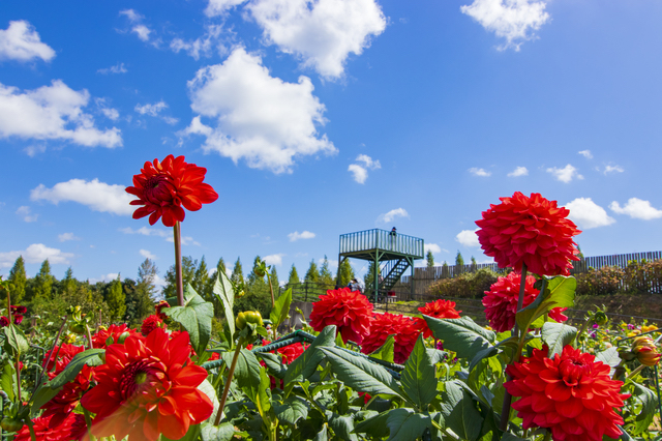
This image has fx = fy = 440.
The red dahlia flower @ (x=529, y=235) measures 0.13 meters across.
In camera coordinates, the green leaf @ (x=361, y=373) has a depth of 0.46 meters.
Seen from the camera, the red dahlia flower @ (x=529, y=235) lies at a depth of 0.54 meters.
